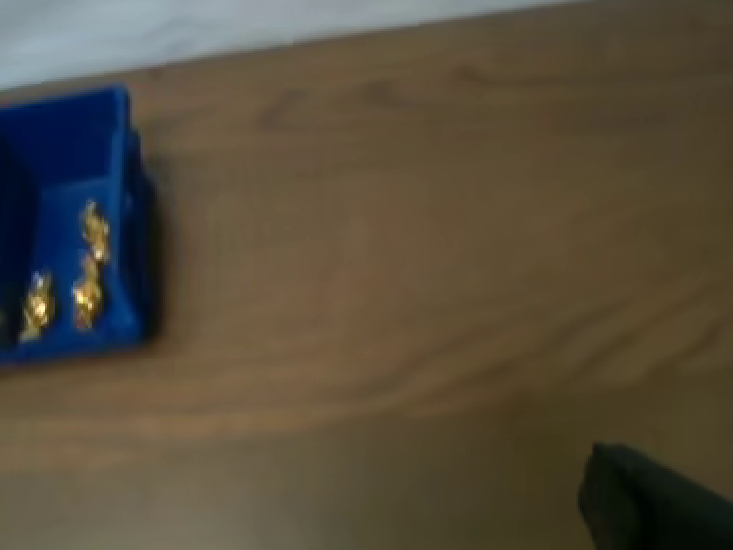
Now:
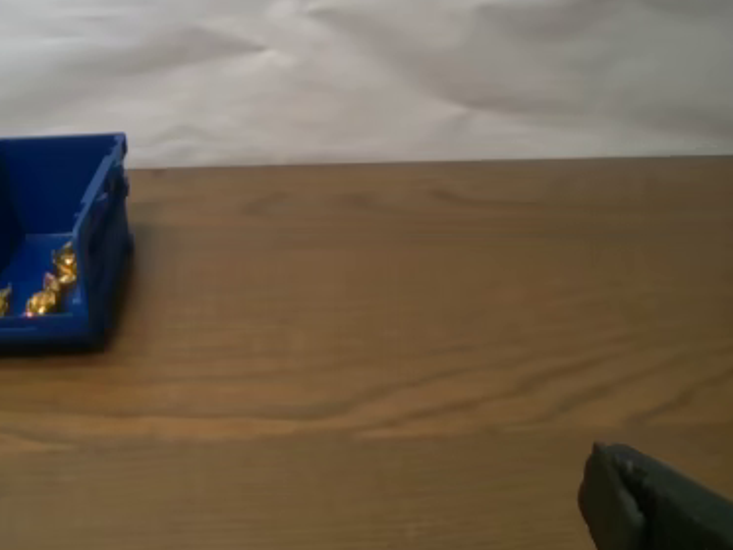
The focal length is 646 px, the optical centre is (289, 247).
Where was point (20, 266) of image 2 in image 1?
[48, 232]
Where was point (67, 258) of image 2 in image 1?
[93, 223]
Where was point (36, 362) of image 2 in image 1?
[97, 356]
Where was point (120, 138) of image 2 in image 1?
[122, 94]
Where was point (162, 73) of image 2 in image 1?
out of view
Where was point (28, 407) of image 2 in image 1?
[105, 411]
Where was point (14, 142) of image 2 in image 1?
[7, 112]
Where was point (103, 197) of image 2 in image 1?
[127, 202]
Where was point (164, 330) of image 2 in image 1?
[208, 304]
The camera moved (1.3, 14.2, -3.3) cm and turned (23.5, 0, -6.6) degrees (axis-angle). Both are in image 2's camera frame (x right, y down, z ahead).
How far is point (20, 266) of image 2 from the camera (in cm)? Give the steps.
Same point in image 1: (48, 232)
Lens distortion: small
Corrected for the turn = (48, 232) rotated by (-23.5, 0, 6.6) degrees = (19, 478)
Shift in y = 478 - 266 = 212 px
Pixels from centre = 478 - 247 = 231 px
Depth = (focal length * move down - pixels from centre * move ahead) / shift = (646 * 14.2 - 231 * (-3.3)) / 212 = (9173.2 - (-762.3)) / 212 = 9935.5 / 212 = 46.9 cm
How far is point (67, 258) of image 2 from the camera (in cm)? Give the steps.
Same point in image 1: (93, 223)
Lens distortion: small
Corrected for the turn = (93, 223) rotated by (-23.5, 0, 6.6) degrees = (68, 474)
Shift in y = 474 - 258 = 216 px
Pixels from centre = 474 - 247 = 227 px
Depth = (focal length * move down - pixels from centre * move ahead) / shift = (646 * 14.2 - 227 * (-3.3)) / 216 = (9173.2 - (-749.1)) / 216 = 9922.3 / 216 = 45.9 cm
